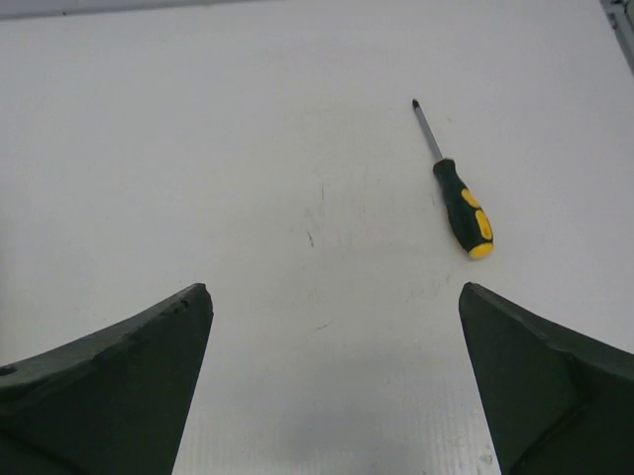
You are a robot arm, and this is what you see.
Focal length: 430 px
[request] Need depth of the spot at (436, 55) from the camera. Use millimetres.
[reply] I'd say 397 millimetres.
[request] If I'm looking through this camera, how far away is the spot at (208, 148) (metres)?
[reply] Maybe 0.377 metres.
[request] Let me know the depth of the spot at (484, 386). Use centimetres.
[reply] Estimated at 12.3 centimetres.
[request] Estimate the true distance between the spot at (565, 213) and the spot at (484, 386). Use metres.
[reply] I get 0.246 metres.
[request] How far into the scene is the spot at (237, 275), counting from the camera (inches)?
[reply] It's 12.7 inches away.
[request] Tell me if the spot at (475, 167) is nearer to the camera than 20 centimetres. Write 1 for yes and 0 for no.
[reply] 0
